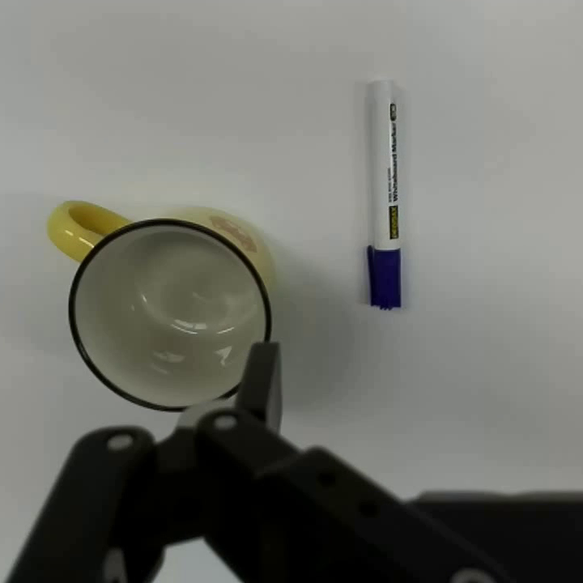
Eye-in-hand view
**If the arm reached for the image centre instead of the yellow mug, which way would it need to shift to reach the yellow mug, left or right?
[a] left
[b] right**
[a]

**If you counted objects on each side of the photo's vertical midline, which side's count, left or right, would include the yellow mug?
[a] left
[b] right**
[a]

